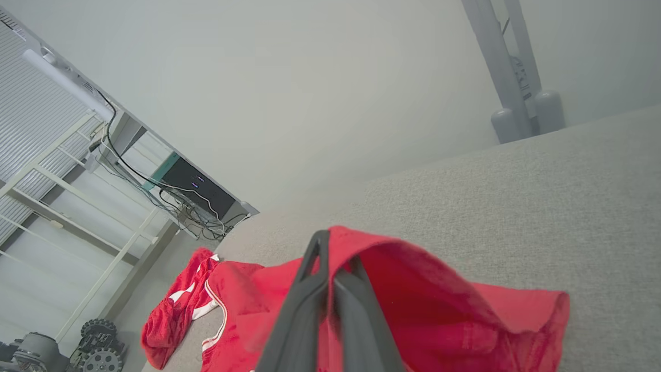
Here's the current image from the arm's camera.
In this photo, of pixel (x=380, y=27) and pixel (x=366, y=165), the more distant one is pixel (x=366, y=165).
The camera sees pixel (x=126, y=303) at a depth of 1.907m.
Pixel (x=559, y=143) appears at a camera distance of 0.279m.
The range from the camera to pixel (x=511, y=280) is 0.207m.
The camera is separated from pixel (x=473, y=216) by 0.271m.
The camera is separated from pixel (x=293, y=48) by 0.577m.
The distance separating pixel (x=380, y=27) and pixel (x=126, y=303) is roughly 2.347m.
